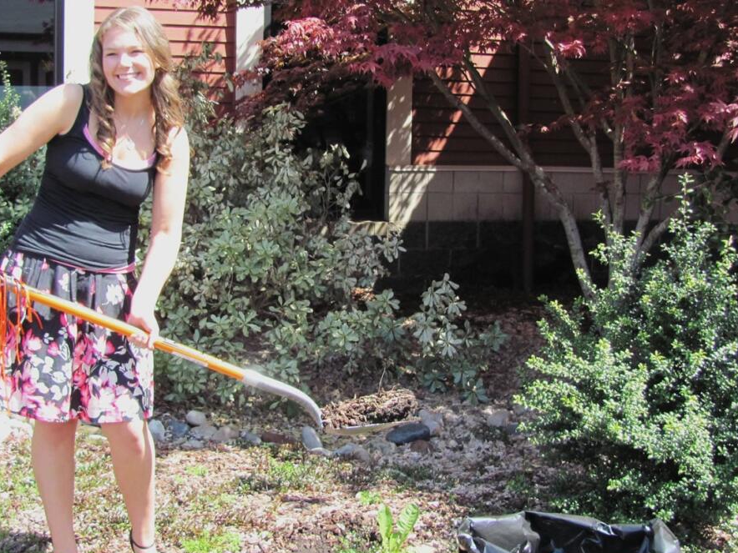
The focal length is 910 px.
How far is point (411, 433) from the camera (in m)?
4.55
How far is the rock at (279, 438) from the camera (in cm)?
444.9
